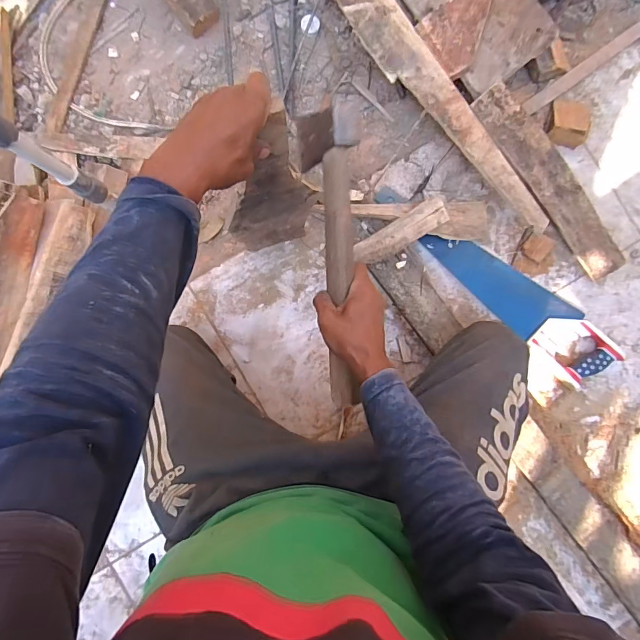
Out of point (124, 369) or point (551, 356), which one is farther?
point (551, 356)

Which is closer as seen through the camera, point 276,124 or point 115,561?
point 276,124

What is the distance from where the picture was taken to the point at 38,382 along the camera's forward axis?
26.1 centimetres

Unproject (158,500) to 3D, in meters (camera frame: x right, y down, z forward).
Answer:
(-0.218, 0.244, 0.542)

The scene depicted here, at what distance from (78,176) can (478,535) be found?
2.004 feet

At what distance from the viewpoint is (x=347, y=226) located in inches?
17.58

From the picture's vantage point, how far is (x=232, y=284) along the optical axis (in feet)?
2.605

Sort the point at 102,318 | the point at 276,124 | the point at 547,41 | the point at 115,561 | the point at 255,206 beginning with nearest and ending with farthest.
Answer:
the point at 102,318 < the point at 276,124 < the point at 255,206 < the point at 547,41 < the point at 115,561

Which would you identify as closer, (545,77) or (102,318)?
(102,318)

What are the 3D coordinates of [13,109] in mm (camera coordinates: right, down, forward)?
(-657, -450, 873)

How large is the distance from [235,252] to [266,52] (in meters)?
0.458

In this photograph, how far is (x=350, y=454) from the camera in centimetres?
54.9

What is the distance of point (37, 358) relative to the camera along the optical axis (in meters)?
0.268

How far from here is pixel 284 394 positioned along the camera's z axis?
787 millimetres

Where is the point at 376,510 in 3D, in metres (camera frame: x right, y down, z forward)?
(0.067, 0.225, 0.474)

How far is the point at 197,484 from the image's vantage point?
1.729 feet

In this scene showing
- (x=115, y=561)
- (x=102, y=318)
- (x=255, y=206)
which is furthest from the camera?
(x=115, y=561)

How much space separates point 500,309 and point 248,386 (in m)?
0.524

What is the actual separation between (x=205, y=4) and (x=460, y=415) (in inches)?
36.85

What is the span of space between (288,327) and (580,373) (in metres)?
0.561

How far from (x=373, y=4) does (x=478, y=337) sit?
0.647 meters

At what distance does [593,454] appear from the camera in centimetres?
78.8

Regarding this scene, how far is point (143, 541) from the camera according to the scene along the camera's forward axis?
795 millimetres
